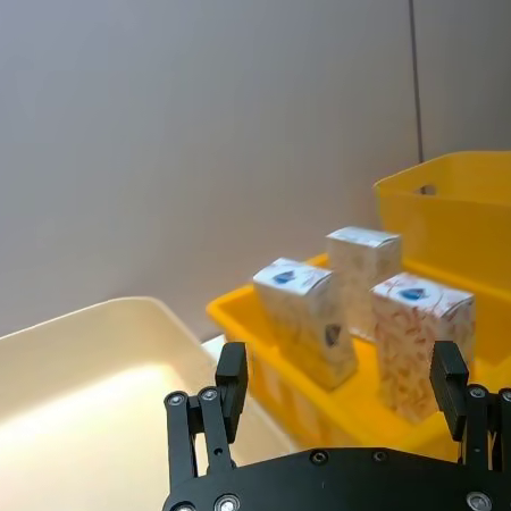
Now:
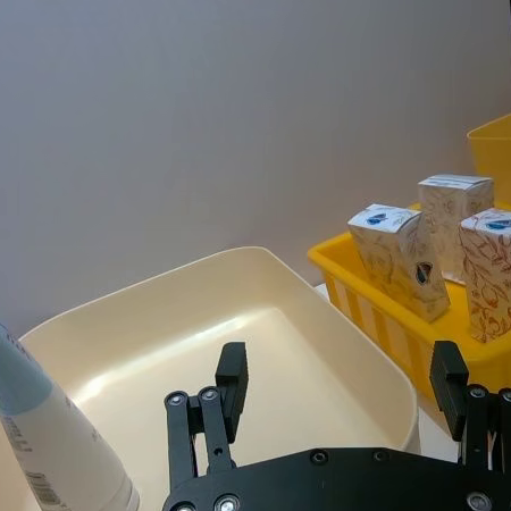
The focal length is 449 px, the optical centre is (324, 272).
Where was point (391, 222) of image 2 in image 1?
[300, 282]
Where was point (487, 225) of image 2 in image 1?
[401, 294]
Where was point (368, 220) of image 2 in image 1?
[275, 278]
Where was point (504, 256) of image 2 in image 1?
[418, 327]
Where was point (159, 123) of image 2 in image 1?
[31, 151]
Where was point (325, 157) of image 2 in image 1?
[229, 200]
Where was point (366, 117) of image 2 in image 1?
[274, 161]
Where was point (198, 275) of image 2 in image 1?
[74, 328]
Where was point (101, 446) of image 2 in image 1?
out of view
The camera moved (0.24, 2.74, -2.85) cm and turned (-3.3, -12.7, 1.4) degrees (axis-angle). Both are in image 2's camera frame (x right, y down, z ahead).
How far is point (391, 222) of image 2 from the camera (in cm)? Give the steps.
Match in image 1: (300, 282)
Lens distortion: small
With the camera's turn undone = (300, 282) rotated by (3.3, 12.7, -1.4) degrees = (400, 255)
Parallax in y = 255 - 222 = 33 px
Pixels from centre = 255 - 272 = -17 px
Depth = (focal length * move down - pixels from centre * move ahead) / parallax = (449 * 2.74 - (-17) * (-2.85)) / 33 = (1230.26 - 48.45) / 33 = 1181.81 / 33 = 35.8 cm
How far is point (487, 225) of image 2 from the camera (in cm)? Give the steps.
Match in image 1: (401, 294)
Lens distortion: small
With the camera's turn undone = (401, 294) rotated by (3.3, 12.7, -1.4) degrees = (509, 265)
Parallax in y = 265 - 225 = 40 px
Pixels from centre = 265 - 272 = -7 px
Depth = (focal length * move down - pixels from centre * move ahead) / parallax = (449 * 2.74 - (-7) * (-2.85)) / 40 = (1230.26 - 19.95) / 40 = 1210.31 / 40 = 30.3 cm
